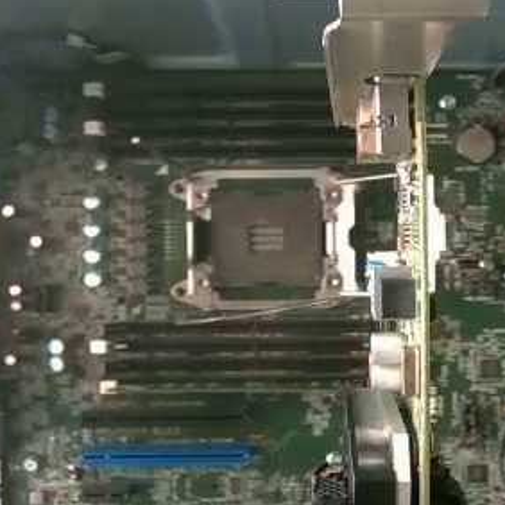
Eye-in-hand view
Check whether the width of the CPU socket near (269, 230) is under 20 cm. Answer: yes
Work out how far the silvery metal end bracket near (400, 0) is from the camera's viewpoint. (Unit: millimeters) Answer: Depth: 124 mm.
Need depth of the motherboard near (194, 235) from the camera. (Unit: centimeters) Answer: I'd estimate 37.7 cm.
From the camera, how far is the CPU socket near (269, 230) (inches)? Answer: 15.0 in, roughly.
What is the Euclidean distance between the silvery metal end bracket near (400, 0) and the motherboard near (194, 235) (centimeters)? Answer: About 27.0 cm apart.
